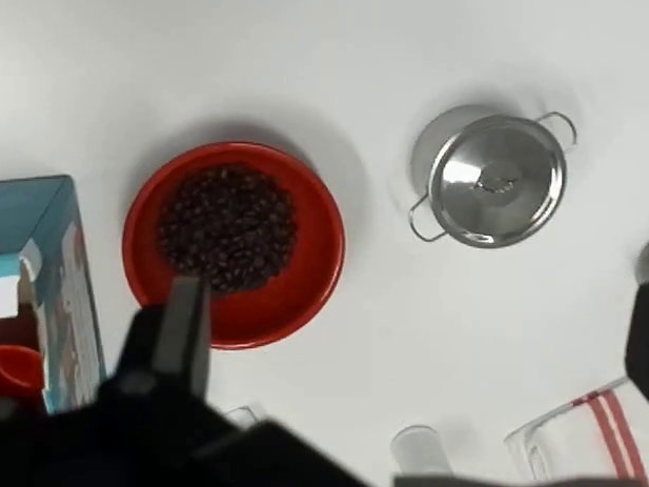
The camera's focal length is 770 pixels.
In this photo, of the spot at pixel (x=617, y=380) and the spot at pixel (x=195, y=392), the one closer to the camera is the spot at pixel (x=195, y=392).
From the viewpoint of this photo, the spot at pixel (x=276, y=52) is 576 mm away.
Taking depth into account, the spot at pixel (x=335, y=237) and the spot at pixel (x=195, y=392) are 462 mm apart.
